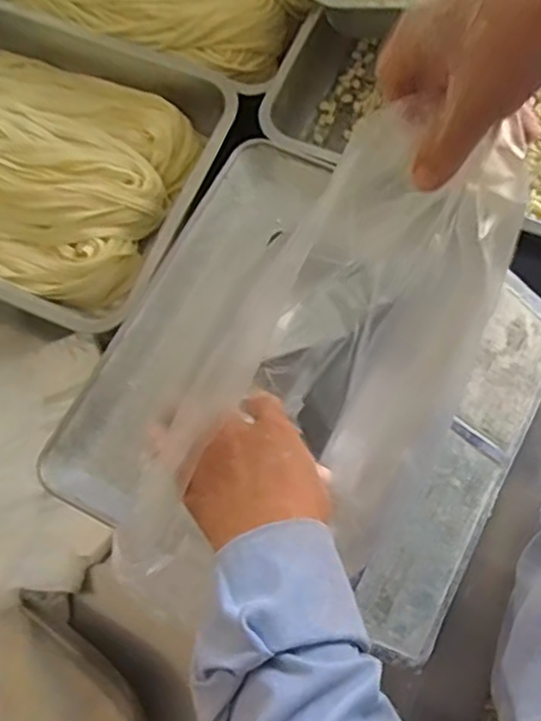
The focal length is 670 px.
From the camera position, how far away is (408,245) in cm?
39.4

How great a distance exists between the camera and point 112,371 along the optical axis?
21.18 inches

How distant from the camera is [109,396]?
53.8 cm

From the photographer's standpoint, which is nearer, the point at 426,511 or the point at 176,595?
the point at 176,595

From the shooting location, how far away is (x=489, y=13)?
0.929ft

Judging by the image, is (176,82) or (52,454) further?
(176,82)

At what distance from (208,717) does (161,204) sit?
513 millimetres

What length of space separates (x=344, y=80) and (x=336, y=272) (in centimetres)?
41.9

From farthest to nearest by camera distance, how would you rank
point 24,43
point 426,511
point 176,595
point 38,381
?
point 24,43, point 38,381, point 426,511, point 176,595

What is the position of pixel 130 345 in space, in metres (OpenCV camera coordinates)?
(-0.104, -0.009, 0.540)

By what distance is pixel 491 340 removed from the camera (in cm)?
54.6

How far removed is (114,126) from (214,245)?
236mm

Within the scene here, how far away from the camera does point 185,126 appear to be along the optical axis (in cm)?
71.3

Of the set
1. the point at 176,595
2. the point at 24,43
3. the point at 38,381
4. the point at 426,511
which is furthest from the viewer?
the point at 24,43

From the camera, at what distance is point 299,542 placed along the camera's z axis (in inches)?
13.14

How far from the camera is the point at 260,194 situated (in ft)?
1.92

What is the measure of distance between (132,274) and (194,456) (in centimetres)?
33.6

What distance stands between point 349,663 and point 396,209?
242mm

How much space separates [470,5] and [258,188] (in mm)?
310

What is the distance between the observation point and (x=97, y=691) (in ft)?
1.81

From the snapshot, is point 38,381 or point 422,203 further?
point 38,381

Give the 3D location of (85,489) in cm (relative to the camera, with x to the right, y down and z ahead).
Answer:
(-13.2, 9.6, 50.7)

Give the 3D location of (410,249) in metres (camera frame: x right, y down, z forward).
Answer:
(0.084, -0.064, 0.395)
